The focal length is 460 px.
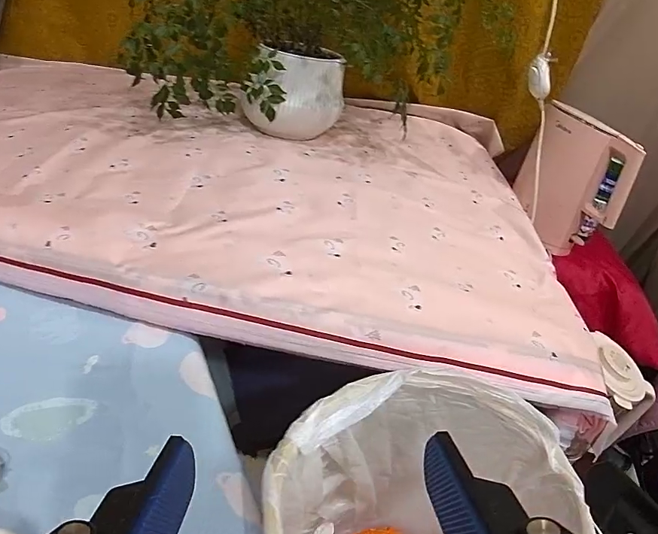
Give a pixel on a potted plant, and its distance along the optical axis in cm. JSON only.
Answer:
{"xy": [294, 87], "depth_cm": 63.4}

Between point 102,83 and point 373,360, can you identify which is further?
point 102,83

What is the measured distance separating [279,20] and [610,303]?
727mm

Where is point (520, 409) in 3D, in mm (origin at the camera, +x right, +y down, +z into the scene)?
(160, 114, 348)

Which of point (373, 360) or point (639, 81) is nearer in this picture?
point (373, 360)

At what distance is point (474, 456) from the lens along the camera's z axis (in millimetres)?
375

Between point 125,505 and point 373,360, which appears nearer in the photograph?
point 125,505

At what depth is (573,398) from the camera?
375mm

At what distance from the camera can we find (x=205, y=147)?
0.607 m

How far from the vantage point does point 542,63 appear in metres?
0.566

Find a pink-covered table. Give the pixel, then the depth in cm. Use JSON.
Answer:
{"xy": [193, 223], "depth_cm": 44.2}

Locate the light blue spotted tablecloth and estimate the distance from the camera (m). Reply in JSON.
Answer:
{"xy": [65, 373], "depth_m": 0.302}

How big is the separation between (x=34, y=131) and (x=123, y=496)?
2.206ft

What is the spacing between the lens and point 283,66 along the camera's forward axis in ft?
2.012

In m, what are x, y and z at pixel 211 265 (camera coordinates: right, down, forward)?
(-0.100, -0.002, 0.389)

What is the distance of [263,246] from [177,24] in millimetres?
341

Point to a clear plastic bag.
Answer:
(492, 411)

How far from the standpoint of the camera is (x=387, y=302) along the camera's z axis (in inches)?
16.01

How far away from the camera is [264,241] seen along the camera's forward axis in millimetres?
443

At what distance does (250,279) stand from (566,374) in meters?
0.301

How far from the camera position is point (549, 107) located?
2.234 ft
